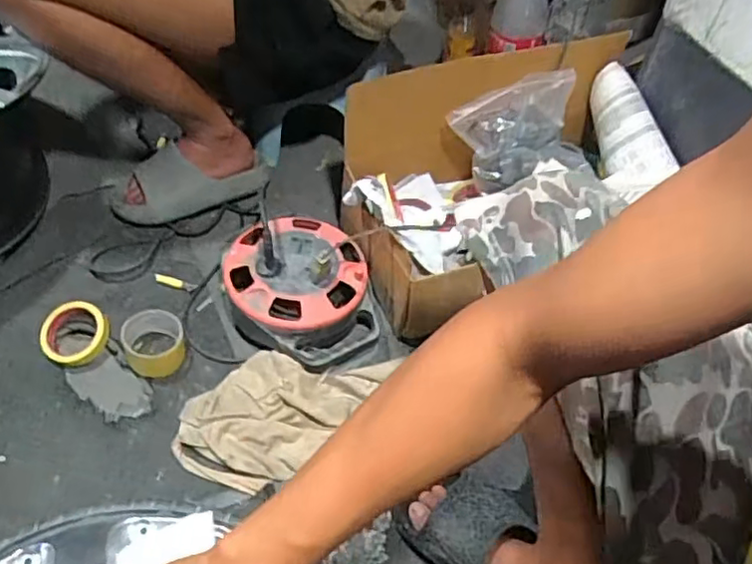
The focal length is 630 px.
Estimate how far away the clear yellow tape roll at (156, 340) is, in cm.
88.2
